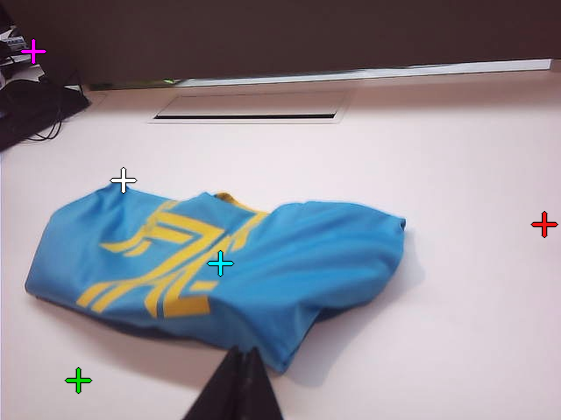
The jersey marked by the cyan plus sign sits 380 millimetres from the camera.
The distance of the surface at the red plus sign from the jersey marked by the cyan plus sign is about 326 millimetres.
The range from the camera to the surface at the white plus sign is 635 millimetres.
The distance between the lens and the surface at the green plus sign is 370 millimetres.
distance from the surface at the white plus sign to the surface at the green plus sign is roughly 340 millimetres
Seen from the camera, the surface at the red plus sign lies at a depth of 403 millimetres.
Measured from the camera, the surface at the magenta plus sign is 929 millimetres away.
